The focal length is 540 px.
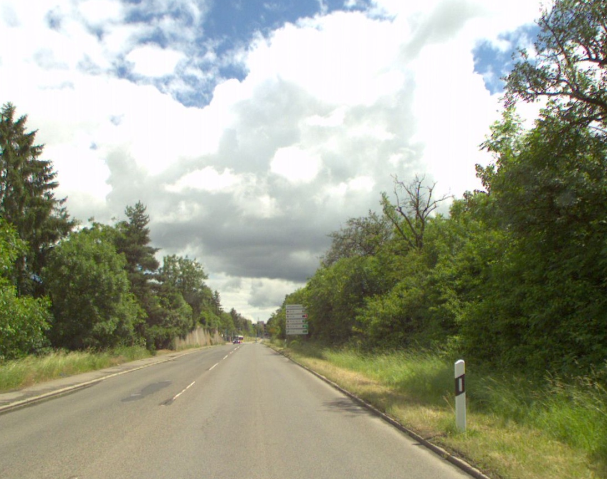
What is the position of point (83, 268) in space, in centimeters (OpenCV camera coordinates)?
(-1281, 160, 3015)

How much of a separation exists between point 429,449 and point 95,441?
15.6ft

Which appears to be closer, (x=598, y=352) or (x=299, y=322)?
(x=598, y=352)

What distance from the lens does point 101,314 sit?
32.3 meters

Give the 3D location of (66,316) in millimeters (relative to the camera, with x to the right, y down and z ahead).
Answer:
(-14170, 4433, 30399)

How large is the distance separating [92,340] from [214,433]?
27.0 meters

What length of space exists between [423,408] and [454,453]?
339cm

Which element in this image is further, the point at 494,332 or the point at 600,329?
the point at 494,332

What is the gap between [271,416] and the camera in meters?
9.60

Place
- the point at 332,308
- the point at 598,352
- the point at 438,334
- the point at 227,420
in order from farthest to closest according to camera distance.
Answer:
the point at 332,308 → the point at 438,334 → the point at 598,352 → the point at 227,420

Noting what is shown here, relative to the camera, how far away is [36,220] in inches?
1220

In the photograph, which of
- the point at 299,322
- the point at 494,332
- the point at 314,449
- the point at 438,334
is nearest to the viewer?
the point at 314,449

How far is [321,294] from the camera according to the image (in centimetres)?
4120

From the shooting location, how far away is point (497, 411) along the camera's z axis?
9.80 m

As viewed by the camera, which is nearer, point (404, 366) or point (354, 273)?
point (404, 366)

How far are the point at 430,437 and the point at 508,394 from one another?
11.8 feet

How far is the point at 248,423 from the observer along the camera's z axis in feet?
29.1

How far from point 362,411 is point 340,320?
25.4 m

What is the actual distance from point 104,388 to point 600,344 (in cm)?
1409

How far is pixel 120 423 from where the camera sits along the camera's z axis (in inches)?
352

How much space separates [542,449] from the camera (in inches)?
262

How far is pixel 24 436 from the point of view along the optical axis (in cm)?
798

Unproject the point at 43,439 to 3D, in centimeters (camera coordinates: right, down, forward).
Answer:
(-413, 309, 773)
